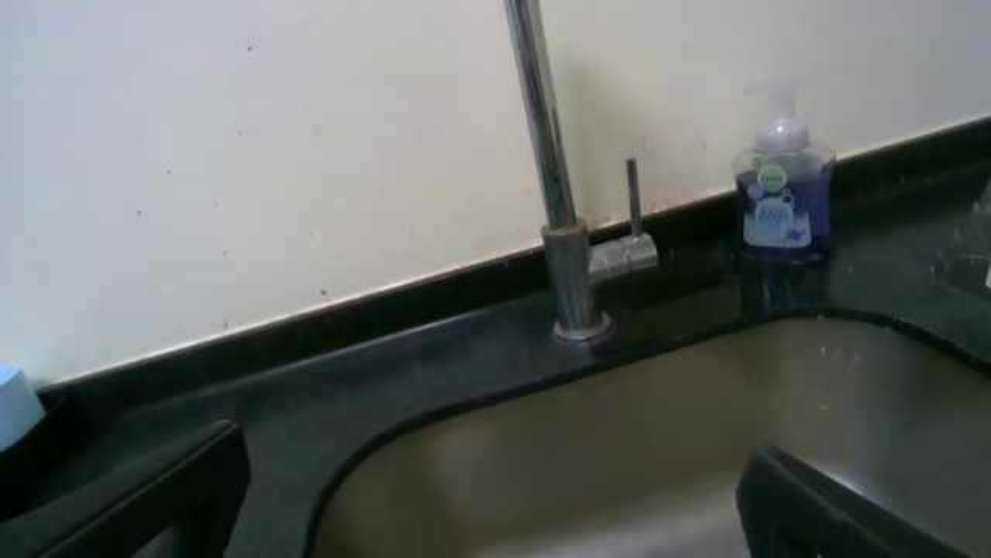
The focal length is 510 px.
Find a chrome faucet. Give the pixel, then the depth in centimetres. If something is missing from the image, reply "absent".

column 553, row 185, 40.0 centimetres

